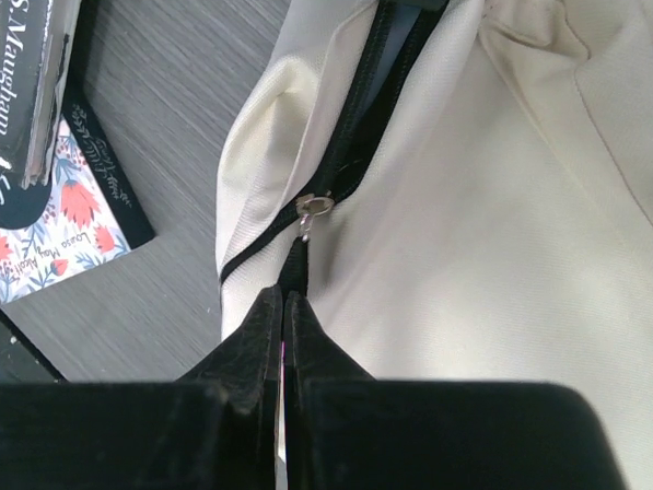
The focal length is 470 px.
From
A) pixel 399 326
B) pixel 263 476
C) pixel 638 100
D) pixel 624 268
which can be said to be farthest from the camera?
pixel 399 326

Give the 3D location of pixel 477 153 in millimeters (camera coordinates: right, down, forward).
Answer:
(62, -38, 201)

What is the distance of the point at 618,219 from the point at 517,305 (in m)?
0.053

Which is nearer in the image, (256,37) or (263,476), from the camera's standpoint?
(263,476)

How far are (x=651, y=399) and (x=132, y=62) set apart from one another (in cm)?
29.5

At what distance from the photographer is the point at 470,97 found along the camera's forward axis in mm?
194

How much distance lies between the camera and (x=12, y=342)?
38.8 cm

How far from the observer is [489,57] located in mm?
187

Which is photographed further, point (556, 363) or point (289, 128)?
point (556, 363)

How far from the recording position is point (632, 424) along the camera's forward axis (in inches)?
8.54

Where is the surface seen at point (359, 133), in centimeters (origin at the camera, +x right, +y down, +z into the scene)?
(1.1, -3.7, 16.1)

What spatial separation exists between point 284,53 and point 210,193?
100 mm

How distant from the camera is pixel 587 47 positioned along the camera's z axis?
17.5 cm

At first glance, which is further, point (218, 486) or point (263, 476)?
point (263, 476)

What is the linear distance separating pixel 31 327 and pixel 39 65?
238 millimetres

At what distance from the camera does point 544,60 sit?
0.593ft

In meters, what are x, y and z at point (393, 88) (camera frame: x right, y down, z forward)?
(0.021, -0.050, 0.153)

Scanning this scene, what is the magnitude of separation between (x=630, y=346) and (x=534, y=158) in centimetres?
9.0

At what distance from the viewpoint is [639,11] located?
0.167 m

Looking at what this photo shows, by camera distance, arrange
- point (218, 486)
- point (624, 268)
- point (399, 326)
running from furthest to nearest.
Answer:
point (399, 326), point (624, 268), point (218, 486)

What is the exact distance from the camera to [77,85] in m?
0.262

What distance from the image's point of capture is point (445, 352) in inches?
9.17

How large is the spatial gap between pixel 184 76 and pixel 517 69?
6.17 inches
